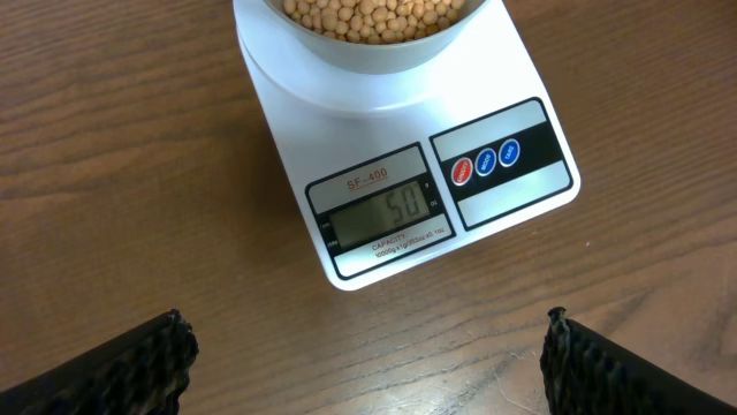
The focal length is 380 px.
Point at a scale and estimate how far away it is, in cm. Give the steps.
Pixel: (426, 155)
Edge pixels: (278, 151), (527, 54)
Apparent span = sqrt((527 - 278)**2 + (151 - 54)**2) = 267 px
True span ~ 15.1 cm
Distance = focal length * true span / apparent span = 380 * 15.1 / 267 = 21.5 cm
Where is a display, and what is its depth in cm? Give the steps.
Pixel: (395, 208)
Edge pixels: (335, 232), (423, 197)
Apparent span = sqrt((423 - 335)**2 + (232 - 197)**2) = 95 px
True span ~ 5.1 cm
Distance = focal length * true span / apparent span = 380 * 5.1 / 95 = 20.4 cm
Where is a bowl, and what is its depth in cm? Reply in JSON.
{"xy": [362, 58], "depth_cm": 17.1}
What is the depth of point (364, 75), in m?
0.192
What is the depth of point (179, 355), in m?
0.095
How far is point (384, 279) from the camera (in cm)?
21.6
